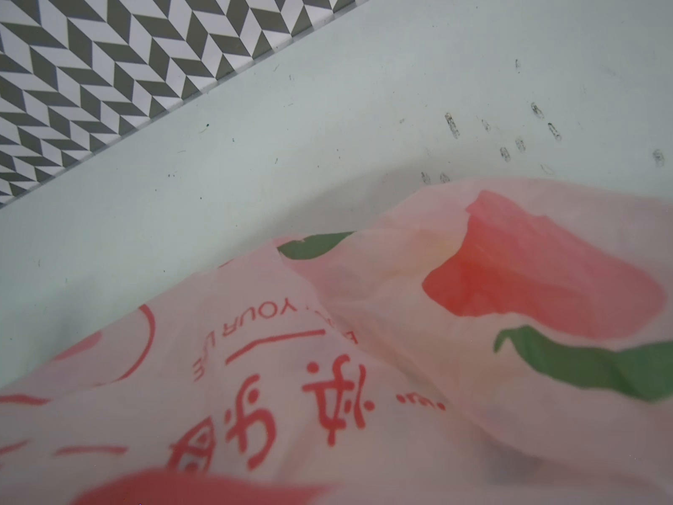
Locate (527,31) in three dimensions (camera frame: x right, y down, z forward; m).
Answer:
(0.130, -0.142, 0.192)

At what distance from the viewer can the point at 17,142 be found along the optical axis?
1.046 ft

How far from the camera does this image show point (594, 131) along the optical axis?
15.8cm

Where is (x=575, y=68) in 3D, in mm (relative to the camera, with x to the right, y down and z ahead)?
(148, -107, 172)

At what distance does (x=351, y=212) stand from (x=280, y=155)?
0.086 m

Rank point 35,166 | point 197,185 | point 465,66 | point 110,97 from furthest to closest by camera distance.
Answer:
point 35,166
point 110,97
point 197,185
point 465,66

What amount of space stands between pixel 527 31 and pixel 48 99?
1.384 feet

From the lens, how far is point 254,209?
232mm

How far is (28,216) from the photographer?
373mm

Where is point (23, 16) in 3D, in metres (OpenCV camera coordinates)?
(-0.246, -0.173, 0.241)

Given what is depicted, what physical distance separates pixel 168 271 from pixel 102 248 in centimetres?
10.3

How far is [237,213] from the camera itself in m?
0.238

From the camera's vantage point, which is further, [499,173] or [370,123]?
[370,123]

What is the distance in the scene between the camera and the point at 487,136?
180 mm

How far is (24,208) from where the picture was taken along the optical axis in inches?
15.09

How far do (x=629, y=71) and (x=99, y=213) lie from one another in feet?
1.485

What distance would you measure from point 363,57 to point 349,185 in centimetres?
11.3

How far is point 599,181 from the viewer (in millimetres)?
149

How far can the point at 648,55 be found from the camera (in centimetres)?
16.0

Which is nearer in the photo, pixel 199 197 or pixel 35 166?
pixel 199 197

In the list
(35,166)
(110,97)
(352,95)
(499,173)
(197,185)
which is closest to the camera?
(499,173)

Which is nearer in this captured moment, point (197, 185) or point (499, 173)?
point (499, 173)

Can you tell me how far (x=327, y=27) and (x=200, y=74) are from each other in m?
0.140
